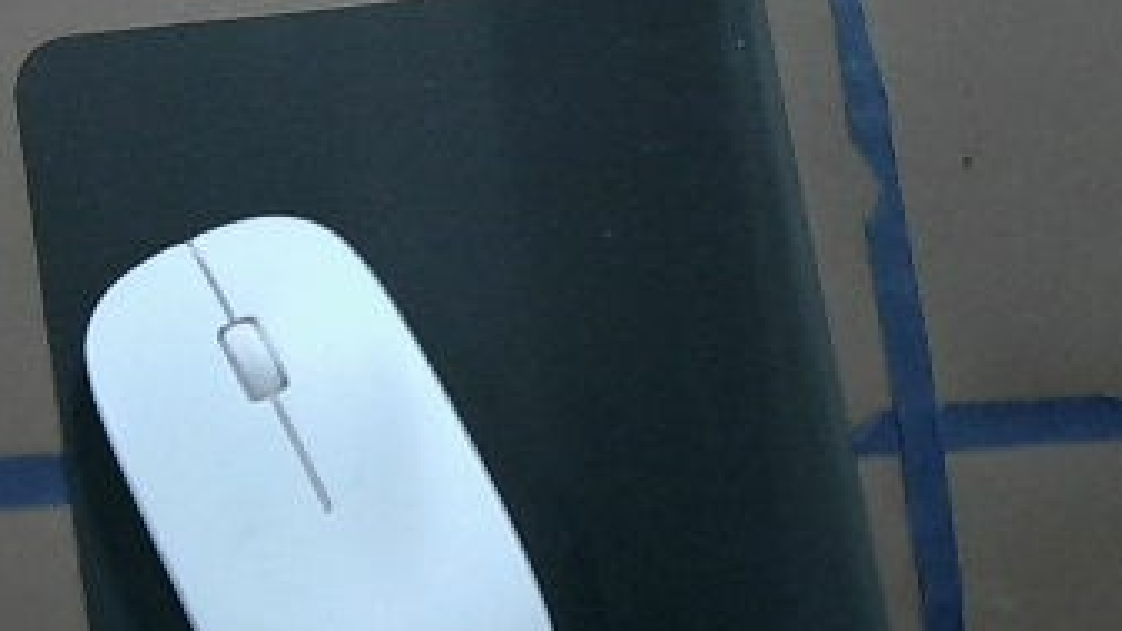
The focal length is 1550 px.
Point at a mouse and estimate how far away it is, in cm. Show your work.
Location: (315, 499)
Opposite edges: (174, 593), (472, 444)
Apparent span = √((472 - 174)² + (593 - 444)²) = 333 px
Real span ≈ 5.9 cm
Distance = focal length × real span / apparent span = 1550 × 5.9 / 333 = 27.5 cm
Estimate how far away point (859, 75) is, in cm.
34.0
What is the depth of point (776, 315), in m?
0.303
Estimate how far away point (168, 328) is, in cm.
28.1
